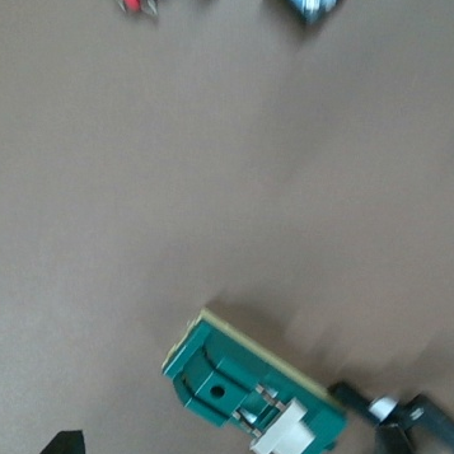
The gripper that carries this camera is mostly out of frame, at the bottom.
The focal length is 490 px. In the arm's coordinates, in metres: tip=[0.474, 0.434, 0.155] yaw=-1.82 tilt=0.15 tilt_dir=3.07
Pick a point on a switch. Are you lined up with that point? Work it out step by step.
Switch: at (252, 397)
Spot straight below the gripper: (237, 284)
Gap right in the picture ~ 0.009 m
Gap up in the picture ~ -0.063 m
Picture right, in the arm's axes = (cos(yaw), sin(yaw)) = (cos(-1.82), sin(-1.82)) = (-0.247, -0.969)
Picture up, in the arm's axes = (-sin(yaw), cos(yaw)) = (0.969, -0.247)
Move = gap right * picture right + gap up * picture up = 0.009 * (-0.247, -0.969) + (-0.063) * (0.969, -0.247) = (-0.063, 0.007) m
New position = tip + move = (0.474, 0.434) + (-0.063, 0.007) = (0.411, 0.441) m
Length of the move = sqrt((-0.063)**2 + 0.007**2) = 0.063 m
Lined up (within 0.02 m)? 0.063 >= 0.02, so no
